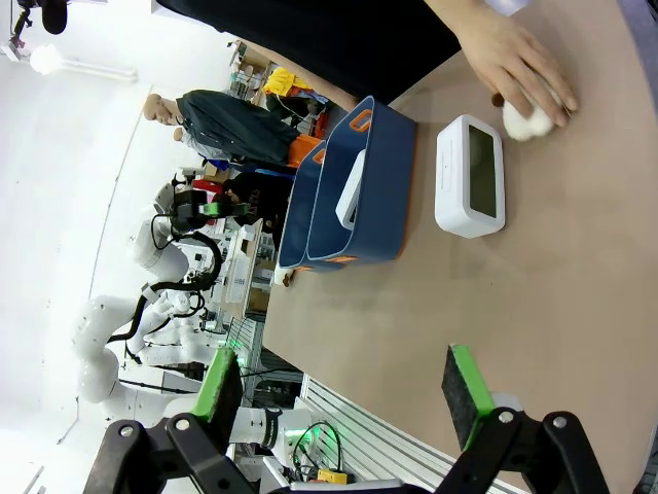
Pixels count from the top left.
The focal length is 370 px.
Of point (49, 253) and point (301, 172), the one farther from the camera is point (49, 253).
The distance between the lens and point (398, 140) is 58.8 centimetres.
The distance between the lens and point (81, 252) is 449.7 centimetres.
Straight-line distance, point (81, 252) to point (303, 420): 489.9 centimetres.
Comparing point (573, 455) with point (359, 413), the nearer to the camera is point (573, 455).
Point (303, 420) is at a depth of 107.1 centimetres.
